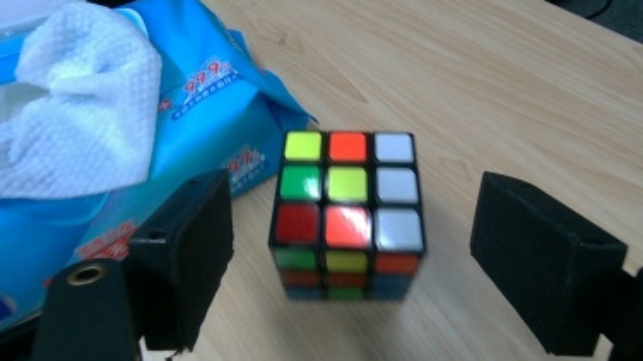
the puzzle cube camera distance - 13.5 cm
estimated depth of the white wipe - 15.9 cm
the puzzle cube est. width - 5.4 cm
spatial distance the puzzle cube at (346, 214) to the white wipe at (74, 129) - 12.3 cm
